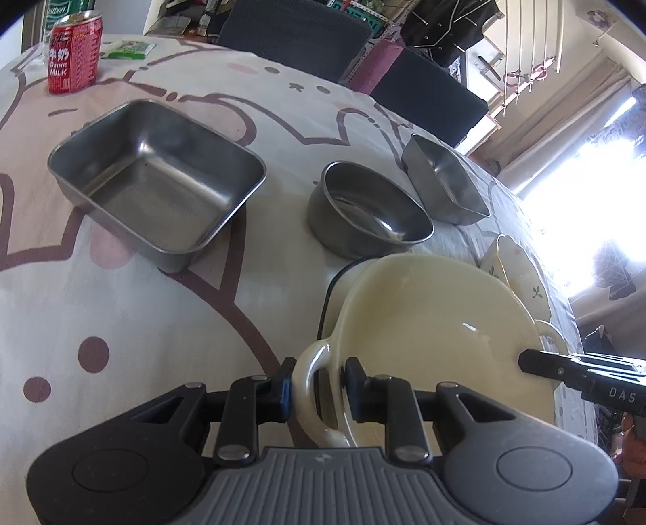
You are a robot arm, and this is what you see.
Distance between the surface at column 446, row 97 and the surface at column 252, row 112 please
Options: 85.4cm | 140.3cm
85.4cm
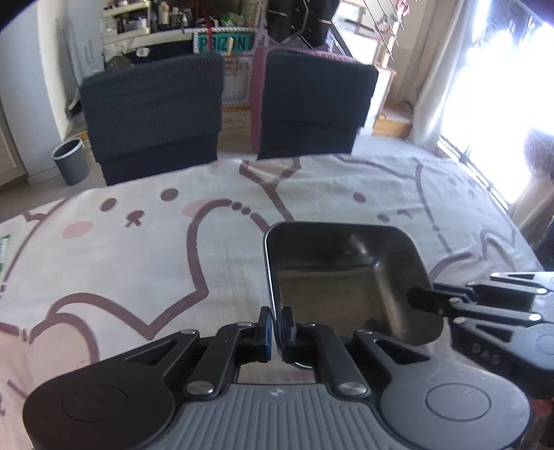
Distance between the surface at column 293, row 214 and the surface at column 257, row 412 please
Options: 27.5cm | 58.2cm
27.5cm
